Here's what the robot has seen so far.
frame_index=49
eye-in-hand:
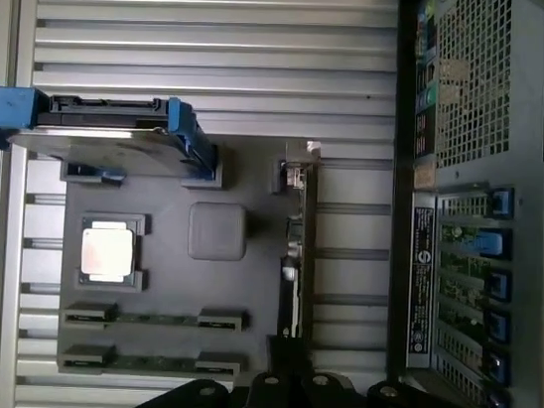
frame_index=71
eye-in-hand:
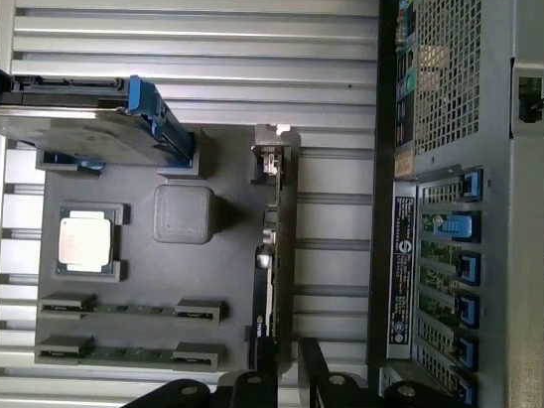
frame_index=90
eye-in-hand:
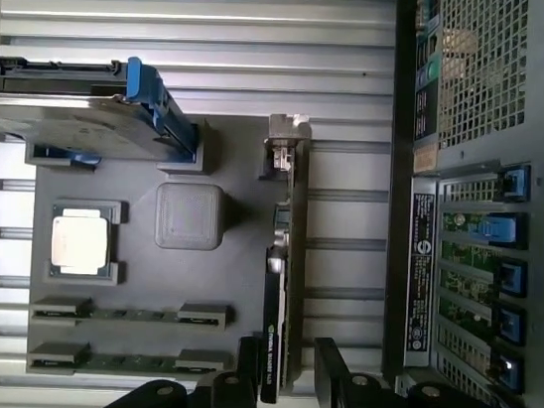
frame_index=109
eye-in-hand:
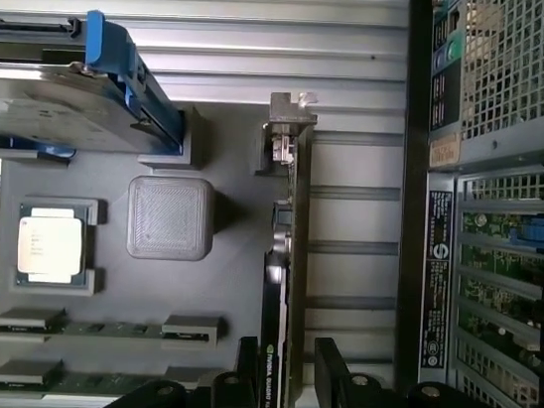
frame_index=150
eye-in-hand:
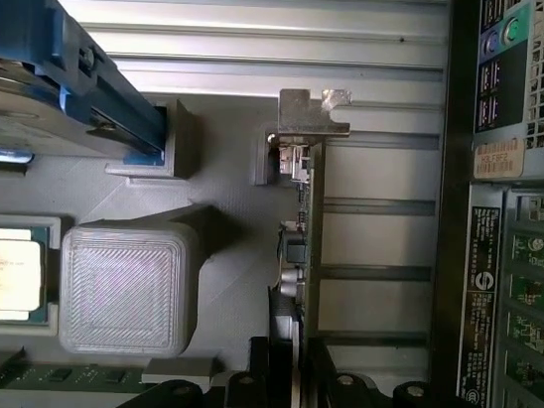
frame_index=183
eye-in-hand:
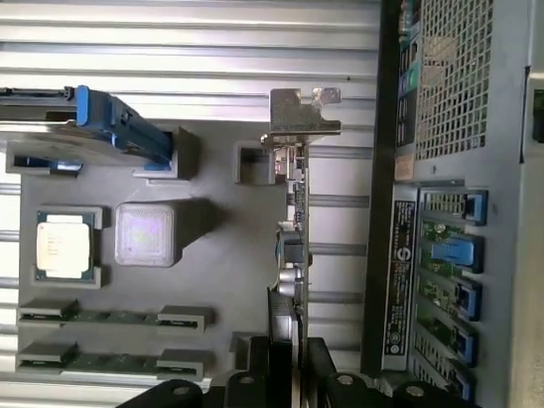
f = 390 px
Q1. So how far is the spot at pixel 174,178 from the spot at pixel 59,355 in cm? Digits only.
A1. 16.5

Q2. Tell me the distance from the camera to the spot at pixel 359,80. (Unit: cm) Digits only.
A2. 31.3

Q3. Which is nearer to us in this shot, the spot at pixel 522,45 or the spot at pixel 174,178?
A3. spot at pixel 522,45

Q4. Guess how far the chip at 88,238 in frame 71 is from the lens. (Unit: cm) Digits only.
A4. 31.2

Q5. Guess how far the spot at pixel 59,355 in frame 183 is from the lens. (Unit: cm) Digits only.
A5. 29.1

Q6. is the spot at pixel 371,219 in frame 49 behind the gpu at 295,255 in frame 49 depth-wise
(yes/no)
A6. Yes.

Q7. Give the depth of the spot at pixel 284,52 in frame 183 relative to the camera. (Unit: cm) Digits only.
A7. 31.3

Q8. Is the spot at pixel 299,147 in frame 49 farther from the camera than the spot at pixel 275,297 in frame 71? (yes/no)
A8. No.

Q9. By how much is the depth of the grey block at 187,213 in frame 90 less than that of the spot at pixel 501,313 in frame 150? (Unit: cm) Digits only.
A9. 4.9

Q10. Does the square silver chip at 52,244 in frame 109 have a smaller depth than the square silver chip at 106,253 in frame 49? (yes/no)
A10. Yes.

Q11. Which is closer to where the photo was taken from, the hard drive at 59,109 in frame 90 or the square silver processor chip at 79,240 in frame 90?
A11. hard drive

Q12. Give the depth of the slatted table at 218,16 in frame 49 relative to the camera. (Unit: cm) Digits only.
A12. 34.6

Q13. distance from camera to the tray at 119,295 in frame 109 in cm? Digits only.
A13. 26.8

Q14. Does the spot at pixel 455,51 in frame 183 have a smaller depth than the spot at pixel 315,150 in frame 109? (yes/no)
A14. Yes.

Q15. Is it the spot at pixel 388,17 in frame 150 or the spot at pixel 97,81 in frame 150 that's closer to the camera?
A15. spot at pixel 97,81 in frame 150

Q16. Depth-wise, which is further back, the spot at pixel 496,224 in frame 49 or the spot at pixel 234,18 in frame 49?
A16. spot at pixel 234,18 in frame 49

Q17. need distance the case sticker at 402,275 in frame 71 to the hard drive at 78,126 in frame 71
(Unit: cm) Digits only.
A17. 25.9

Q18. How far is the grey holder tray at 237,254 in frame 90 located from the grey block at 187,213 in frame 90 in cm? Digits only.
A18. 14.6

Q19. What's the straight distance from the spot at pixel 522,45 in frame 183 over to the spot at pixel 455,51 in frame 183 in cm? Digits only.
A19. 6.0

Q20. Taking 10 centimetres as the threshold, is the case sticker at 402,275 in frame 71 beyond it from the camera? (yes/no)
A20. Yes.

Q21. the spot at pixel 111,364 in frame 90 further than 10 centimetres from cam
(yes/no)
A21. Yes.

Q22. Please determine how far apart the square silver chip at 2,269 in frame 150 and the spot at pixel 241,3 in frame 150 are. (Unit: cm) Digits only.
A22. 19.9

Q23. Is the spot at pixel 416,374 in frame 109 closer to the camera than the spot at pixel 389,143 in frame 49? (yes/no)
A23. Yes.

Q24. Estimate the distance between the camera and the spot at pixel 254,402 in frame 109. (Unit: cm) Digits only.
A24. 8.5

